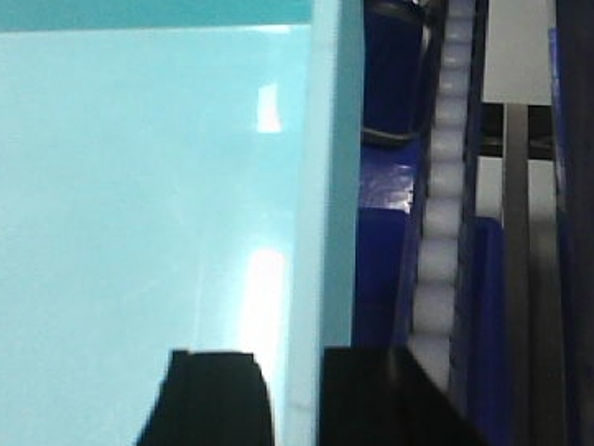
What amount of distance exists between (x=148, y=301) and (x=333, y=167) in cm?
10.1

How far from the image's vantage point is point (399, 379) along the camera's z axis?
0.10 meters

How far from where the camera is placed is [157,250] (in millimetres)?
223

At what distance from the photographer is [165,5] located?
23.1 centimetres

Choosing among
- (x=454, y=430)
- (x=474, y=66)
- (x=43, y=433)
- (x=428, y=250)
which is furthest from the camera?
(x=474, y=66)

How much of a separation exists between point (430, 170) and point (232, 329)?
331mm

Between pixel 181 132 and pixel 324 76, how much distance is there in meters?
0.10

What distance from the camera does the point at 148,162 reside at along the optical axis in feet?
0.74

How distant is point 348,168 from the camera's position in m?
0.16

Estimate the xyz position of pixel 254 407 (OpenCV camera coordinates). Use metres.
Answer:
(-0.005, 0.022, 0.100)

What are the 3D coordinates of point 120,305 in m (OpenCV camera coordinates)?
(-0.047, 0.022, 0.220)

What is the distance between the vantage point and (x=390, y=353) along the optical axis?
11.1 cm

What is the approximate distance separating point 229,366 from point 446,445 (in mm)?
31

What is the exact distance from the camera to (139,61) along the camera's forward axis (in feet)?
0.77

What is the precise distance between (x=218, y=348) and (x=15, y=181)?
0.07 m

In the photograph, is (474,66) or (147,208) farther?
(474,66)

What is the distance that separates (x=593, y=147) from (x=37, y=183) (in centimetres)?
37.4

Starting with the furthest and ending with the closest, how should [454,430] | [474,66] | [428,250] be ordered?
[474,66] → [428,250] → [454,430]

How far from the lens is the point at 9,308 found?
0.22 meters

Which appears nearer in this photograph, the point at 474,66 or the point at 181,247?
the point at 181,247

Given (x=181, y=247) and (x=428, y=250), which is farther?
(x=428, y=250)

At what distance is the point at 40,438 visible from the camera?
211 mm

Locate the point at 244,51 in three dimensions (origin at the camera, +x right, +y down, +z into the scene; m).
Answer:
(-0.015, -0.050, 0.237)
